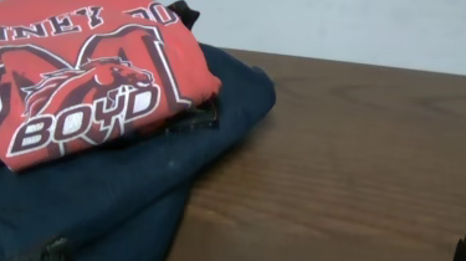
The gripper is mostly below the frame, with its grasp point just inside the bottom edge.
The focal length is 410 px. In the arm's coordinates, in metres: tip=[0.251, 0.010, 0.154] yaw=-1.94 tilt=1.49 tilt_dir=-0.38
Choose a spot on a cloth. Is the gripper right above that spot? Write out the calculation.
Cloth: at (91, 68)
Spot straight below the gripper: below the image
Gap right in the image ≈ -0.115 m
Gap up in the image ≈ 0.190 m
Image right, in the arm's axes = (cos(yaw), sin(yaw)) = (cos(-1.94), sin(-1.94)) = (-0.361, -0.933)
Image up, in the arm's axes = (-sin(yaw), cos(yaw)) = (0.933, -0.361)
Move = gap right × image right + gap up × image up = -0.115 × (-0.361, -0.933) + 0.190 × (0.933, -0.361) = (0.219, 0.039) m
New position = tip + move = (0.251, 0.010) + (0.219, 0.039) = (0.470, 0.049) m
Length of the move = √(0.219² + 0.039²) = 0.222 m
Lined up (within 0.02 m)? 0.222 ≥ 0.02, so no
